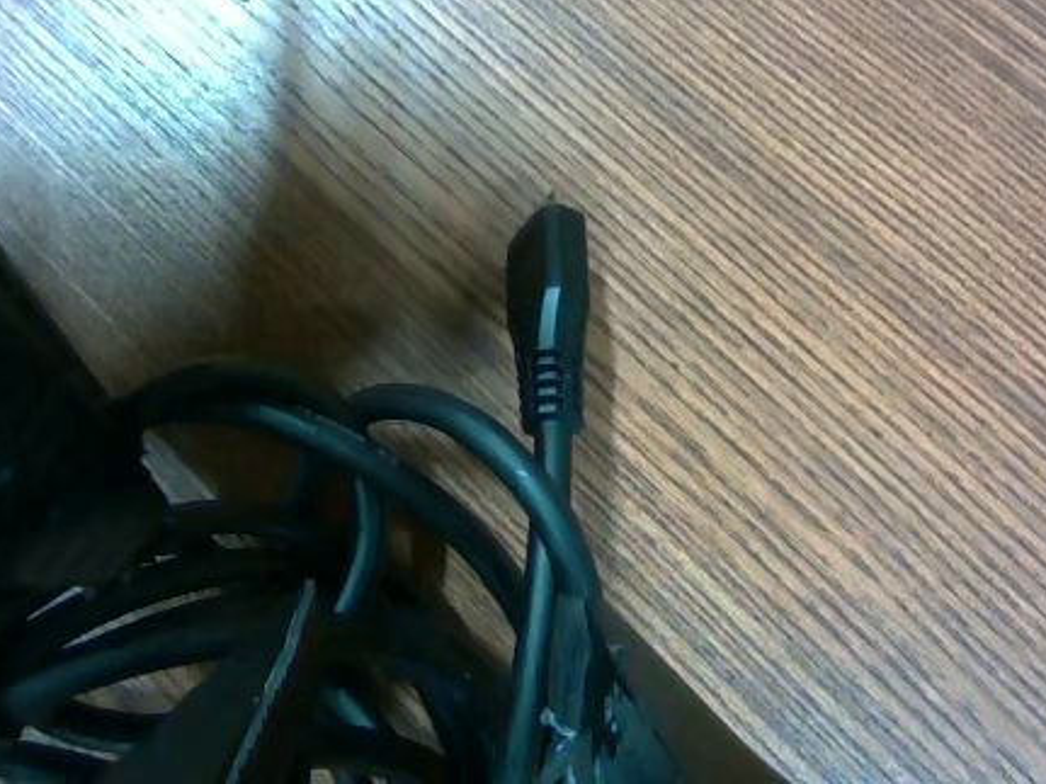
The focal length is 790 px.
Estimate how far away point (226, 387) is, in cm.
11.5
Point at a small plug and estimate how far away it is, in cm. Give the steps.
Pixel: (547, 248)
Endpoints: (508, 320), (586, 320)
Span in the image = 586 − 508 = 78 px
Physical span ≈ 1.2 cm
Distance from the camera = focal length × physical span ÷ span in the image = 790 × 1.2 ÷ 78 = 12.2 cm
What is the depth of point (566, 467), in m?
0.114
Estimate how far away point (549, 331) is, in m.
0.118
